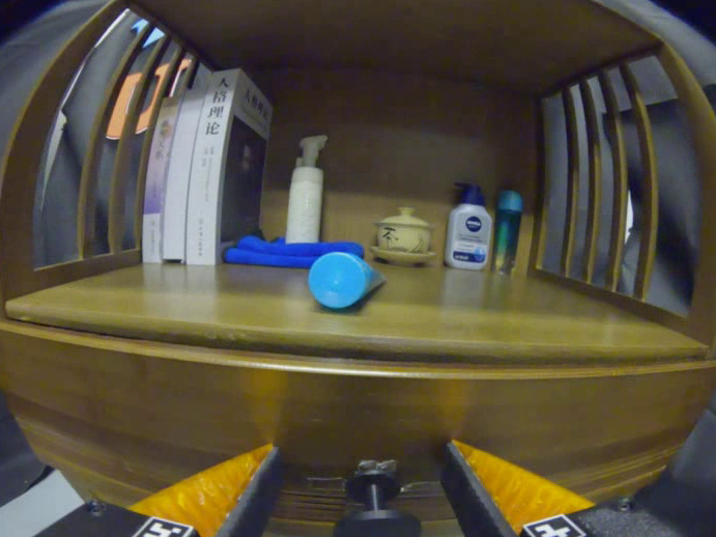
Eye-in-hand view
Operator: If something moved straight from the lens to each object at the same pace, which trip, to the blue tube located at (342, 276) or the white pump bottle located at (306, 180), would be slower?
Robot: The white pump bottle.
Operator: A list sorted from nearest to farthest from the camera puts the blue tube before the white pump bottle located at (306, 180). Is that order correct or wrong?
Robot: Correct.
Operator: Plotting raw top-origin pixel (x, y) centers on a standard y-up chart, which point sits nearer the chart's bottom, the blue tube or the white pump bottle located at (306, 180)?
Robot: The white pump bottle.
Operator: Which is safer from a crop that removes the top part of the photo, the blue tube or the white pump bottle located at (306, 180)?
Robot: The blue tube.
